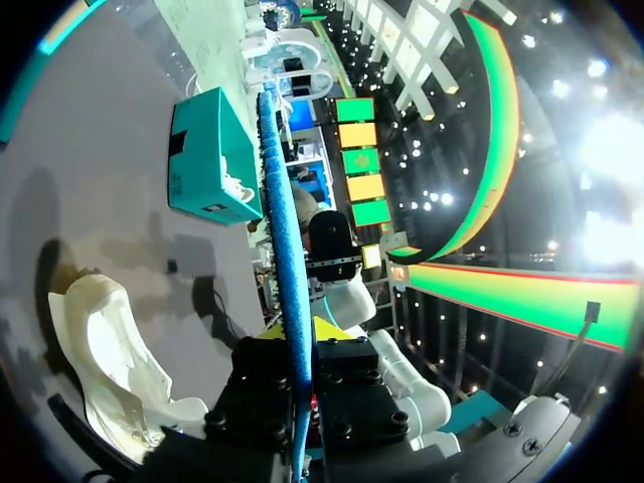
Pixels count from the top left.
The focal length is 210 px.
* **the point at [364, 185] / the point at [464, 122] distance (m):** 4.35
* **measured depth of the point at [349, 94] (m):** 6.42
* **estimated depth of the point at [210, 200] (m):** 0.43
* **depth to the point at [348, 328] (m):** 0.46
